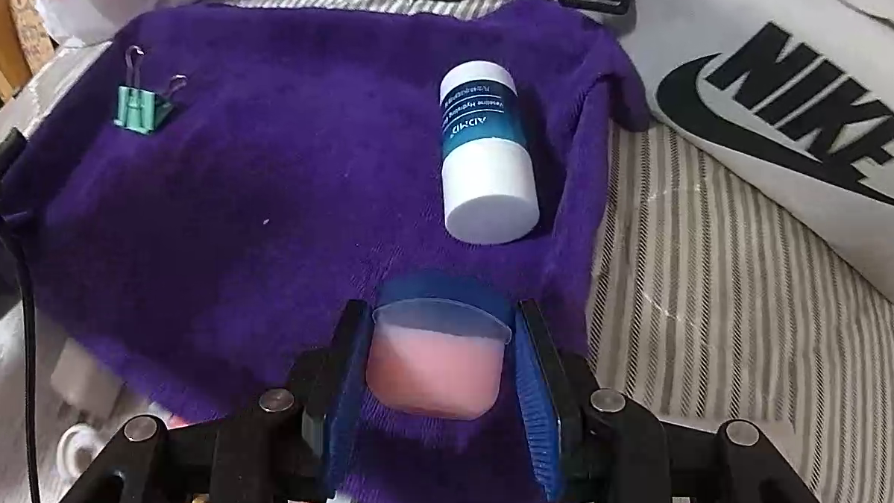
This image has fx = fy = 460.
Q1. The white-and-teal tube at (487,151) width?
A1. Looks like 3 centimetres.

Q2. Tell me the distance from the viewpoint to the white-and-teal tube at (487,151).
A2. 17 centimetres from the camera.

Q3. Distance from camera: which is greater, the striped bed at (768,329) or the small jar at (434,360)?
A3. The striped bed, by depth.

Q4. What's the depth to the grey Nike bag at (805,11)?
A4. The depth is 12 centimetres.

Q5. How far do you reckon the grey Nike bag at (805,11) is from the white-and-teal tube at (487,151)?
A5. My estimate is 14 centimetres.

